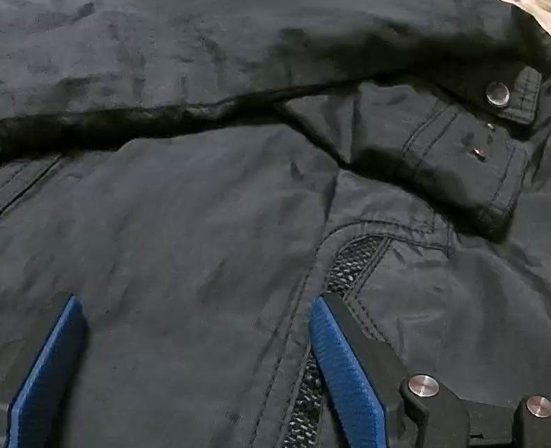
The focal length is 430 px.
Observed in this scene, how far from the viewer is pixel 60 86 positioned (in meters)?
0.141

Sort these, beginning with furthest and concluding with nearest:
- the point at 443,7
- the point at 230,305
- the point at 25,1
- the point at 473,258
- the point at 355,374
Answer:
the point at 25,1 > the point at 443,7 > the point at 473,258 > the point at 230,305 > the point at 355,374

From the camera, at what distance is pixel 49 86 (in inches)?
5.50

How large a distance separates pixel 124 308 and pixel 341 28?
143 millimetres

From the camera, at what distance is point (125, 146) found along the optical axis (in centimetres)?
15.7

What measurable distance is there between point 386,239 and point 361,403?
0.075 metres

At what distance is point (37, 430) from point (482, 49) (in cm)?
23.3

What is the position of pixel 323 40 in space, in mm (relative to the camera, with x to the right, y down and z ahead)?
(23, -77, 170)

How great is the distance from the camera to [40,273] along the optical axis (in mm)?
111

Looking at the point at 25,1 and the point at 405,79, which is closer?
the point at 405,79

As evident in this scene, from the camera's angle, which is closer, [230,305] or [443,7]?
[230,305]

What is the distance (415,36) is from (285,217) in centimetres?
10.9

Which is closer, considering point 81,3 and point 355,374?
point 355,374

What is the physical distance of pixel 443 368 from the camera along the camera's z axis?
11.7 centimetres

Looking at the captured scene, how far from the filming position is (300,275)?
0.129 meters

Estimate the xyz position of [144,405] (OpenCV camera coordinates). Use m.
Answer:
(-0.030, 0.044, 0.093)

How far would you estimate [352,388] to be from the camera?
3.43 inches

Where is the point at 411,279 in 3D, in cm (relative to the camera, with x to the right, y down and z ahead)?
(4.5, 1.8, 13.6)

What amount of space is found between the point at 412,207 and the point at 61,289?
0.128 m

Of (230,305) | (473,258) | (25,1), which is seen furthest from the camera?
(25,1)

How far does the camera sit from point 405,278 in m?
0.136

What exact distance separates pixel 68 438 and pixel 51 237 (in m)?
0.065

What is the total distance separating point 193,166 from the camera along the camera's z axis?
155mm
